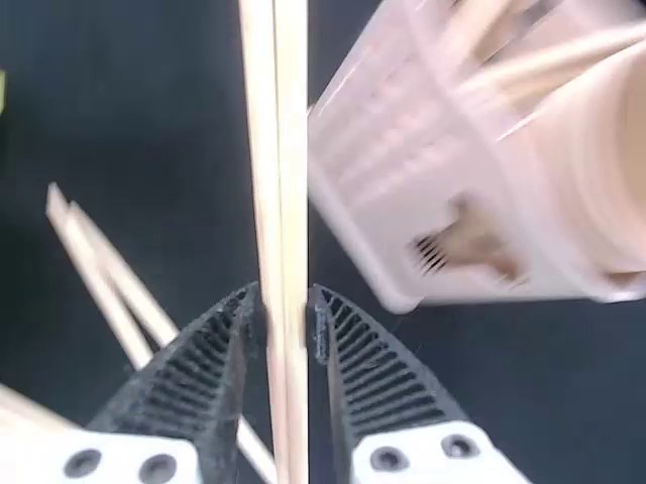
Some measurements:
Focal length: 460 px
Prompt: Say the depth of point (207, 165).
Response: 27.7 cm

Prompt: ok so point (597, 331) and point (142, 90), which one is further away from the camera in this shot
Response: point (597, 331)

Prompt: Point (415, 382) and point (207, 165): distance?
Response: 21.6 cm

